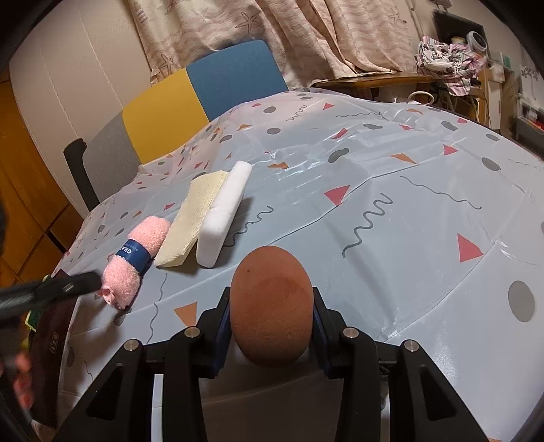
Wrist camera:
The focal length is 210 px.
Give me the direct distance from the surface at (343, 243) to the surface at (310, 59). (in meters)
1.052 m
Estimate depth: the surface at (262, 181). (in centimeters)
25.4 cm
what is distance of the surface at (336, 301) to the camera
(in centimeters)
11.8 cm
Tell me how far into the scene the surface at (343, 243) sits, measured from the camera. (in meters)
0.146 m
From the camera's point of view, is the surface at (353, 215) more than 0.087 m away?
Yes
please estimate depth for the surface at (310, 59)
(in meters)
0.726 m
